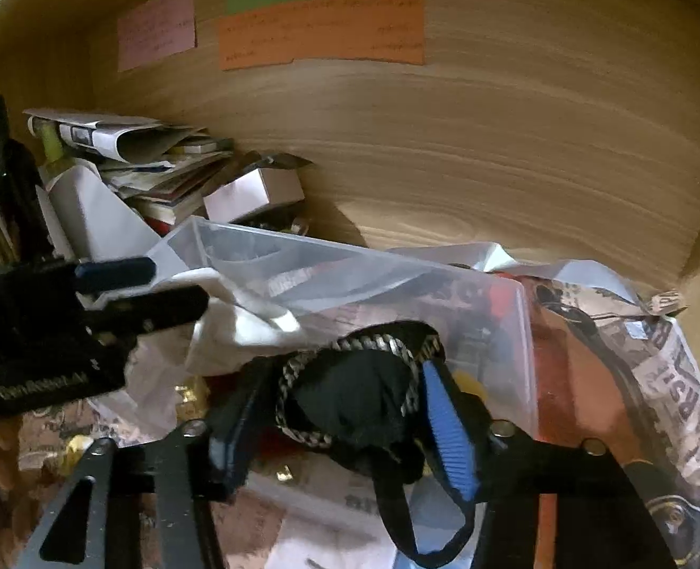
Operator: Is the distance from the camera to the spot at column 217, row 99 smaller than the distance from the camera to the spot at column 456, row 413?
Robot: no
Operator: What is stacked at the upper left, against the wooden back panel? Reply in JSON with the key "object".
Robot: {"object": "a pile of papers and newspapers"}
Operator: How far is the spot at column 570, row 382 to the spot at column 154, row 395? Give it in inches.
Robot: 12.9 inches
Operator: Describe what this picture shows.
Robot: A black gripper with blue pads holds a black item with a patterned trim over a clear plastic bin, inside a cluttered wooden compartment with papers and notes on its back wall.
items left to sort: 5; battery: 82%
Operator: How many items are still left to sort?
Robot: There are 5 items left to sort.
